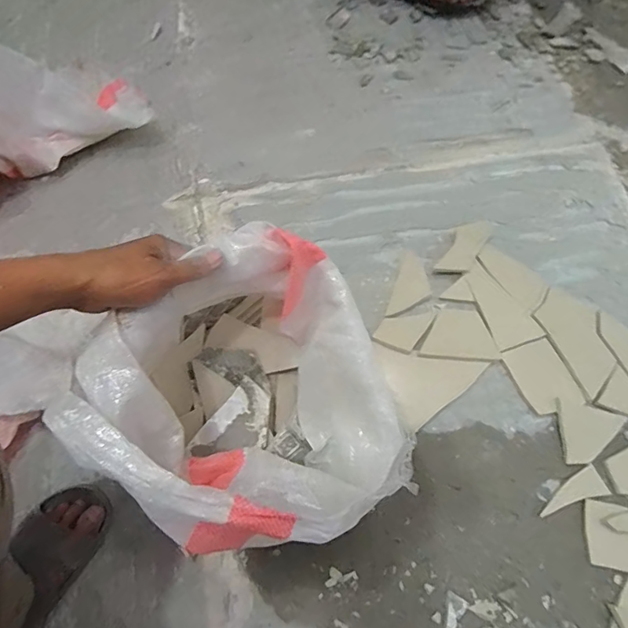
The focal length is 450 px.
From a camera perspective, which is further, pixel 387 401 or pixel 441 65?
pixel 441 65

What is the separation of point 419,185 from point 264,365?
1.618 feet

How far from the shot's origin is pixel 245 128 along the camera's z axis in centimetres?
92.6

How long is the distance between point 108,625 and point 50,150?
789 millimetres

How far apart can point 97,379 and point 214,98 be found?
767mm

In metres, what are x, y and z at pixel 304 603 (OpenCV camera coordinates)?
(-0.013, 0.384, 0.598)

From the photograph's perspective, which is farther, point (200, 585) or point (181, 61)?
point (181, 61)

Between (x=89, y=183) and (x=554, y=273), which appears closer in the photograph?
(x=554, y=273)

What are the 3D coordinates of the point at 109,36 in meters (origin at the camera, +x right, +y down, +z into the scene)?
(-0.467, -0.635, 1.031)

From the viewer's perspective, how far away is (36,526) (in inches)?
24.01

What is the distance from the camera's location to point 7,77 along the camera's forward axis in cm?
75.5

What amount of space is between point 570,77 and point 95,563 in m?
1.233

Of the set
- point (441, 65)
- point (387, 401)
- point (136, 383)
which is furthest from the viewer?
point (441, 65)

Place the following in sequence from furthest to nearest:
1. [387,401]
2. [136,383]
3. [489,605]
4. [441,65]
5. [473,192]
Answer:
1. [441,65]
2. [473,192]
3. [489,605]
4. [387,401]
5. [136,383]

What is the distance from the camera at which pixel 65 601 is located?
59.7 centimetres

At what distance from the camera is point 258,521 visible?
1.235 feet

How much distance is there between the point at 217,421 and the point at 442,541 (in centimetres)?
35.0

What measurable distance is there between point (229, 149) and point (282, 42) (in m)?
0.319

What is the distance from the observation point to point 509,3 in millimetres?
1036

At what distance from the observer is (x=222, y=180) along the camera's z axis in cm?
87.2

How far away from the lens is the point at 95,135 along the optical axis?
87.5 cm

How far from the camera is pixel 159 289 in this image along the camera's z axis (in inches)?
15.76

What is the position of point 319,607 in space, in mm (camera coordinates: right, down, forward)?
(7, 388, 596)
